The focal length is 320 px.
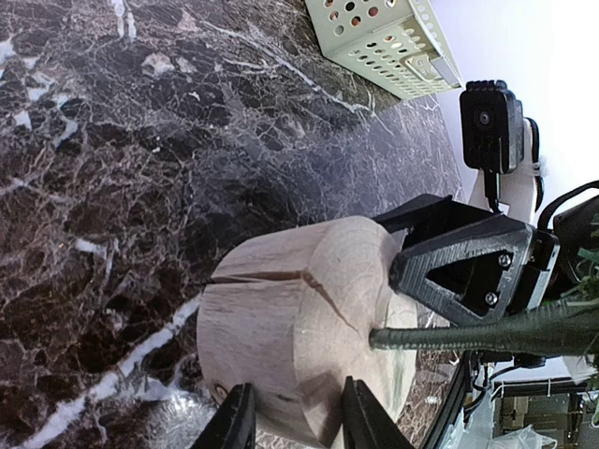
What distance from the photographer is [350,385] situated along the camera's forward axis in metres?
0.09

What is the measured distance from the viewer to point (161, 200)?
0.371 feet

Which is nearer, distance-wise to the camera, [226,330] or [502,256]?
[226,330]

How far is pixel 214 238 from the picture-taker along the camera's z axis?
12.9 centimetres

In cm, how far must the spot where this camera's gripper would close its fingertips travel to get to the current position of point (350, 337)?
2.5

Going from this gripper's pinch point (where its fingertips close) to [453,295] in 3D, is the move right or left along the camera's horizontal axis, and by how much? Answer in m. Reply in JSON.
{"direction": "right", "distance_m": 0.075}

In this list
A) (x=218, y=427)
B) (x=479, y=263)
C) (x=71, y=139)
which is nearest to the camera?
(x=218, y=427)

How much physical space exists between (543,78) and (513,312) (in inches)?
25.33

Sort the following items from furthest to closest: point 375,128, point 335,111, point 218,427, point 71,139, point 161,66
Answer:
point 375,128 → point 335,111 → point 161,66 → point 71,139 → point 218,427

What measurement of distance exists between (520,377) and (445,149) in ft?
1.98

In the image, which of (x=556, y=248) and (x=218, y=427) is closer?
(x=218, y=427)

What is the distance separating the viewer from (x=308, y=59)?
213 millimetres

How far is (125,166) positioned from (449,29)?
2.574ft

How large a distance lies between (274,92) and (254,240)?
0.324 ft

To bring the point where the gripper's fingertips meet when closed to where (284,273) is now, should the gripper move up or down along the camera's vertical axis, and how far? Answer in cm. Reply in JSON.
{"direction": "up", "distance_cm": 4.0}

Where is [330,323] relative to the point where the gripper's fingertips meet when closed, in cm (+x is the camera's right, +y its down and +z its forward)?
(0.9, -2.4, 0.1)

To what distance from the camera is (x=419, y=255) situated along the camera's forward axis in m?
0.12

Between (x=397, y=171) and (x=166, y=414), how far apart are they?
0.910ft

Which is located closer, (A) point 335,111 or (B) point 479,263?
(B) point 479,263

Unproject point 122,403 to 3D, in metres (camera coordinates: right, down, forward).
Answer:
(-0.056, 0.059, 0.085)

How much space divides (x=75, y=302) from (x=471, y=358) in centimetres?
51.2

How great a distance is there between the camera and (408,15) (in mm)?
173

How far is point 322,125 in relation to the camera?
8.20 inches

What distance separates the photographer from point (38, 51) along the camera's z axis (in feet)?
0.26

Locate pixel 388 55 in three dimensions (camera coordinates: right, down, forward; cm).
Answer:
(8.0, -13.9, 23.0)

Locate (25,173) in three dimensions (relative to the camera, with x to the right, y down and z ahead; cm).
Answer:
(-8.3, -1.6, 7.5)

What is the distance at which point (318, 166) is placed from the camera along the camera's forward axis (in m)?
0.20
